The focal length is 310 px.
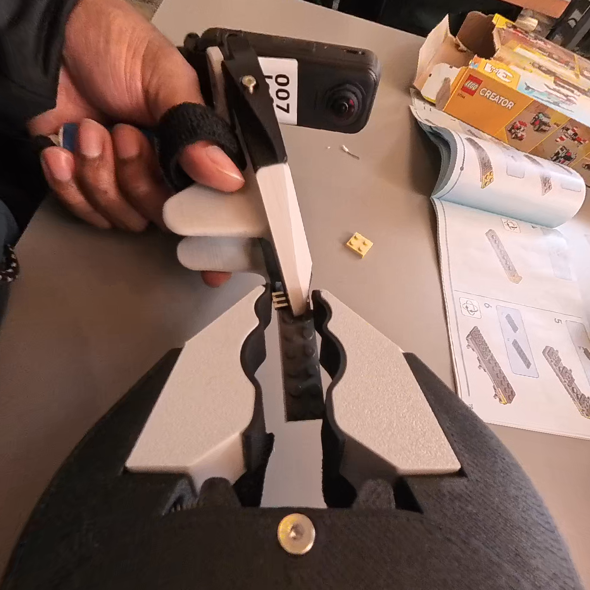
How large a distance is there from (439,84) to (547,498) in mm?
394

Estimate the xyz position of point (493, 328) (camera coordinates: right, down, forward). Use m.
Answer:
(0.147, 0.027, 0.227)

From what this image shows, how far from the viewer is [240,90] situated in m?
0.143

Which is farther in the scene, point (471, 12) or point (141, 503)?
point (471, 12)

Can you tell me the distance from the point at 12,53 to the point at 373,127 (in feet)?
0.925

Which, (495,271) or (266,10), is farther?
(266,10)

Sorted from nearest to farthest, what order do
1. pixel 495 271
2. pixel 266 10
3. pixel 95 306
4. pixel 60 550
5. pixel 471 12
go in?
pixel 60 550 < pixel 95 306 < pixel 495 271 < pixel 266 10 < pixel 471 12

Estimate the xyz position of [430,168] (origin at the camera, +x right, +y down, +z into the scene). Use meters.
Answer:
(0.134, -0.121, 0.317)

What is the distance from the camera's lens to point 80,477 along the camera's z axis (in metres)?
0.059

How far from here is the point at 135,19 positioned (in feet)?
0.528

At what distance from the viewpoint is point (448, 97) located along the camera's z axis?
1.194ft

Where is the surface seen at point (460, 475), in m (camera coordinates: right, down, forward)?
(0.034, 0.038, 0.061)

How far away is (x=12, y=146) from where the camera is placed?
0.212 m

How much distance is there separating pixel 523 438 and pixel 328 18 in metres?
0.527

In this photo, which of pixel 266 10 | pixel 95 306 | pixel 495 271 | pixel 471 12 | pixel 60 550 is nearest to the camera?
pixel 60 550

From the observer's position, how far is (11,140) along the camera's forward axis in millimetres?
201

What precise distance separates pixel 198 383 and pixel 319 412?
0.196 ft

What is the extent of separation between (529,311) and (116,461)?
0.939ft

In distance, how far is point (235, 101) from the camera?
0.149m

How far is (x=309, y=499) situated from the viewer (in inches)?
5.81

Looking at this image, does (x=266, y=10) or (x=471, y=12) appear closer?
(x=266, y=10)

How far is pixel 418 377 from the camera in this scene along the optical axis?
0.280 ft

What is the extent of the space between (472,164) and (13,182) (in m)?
0.338
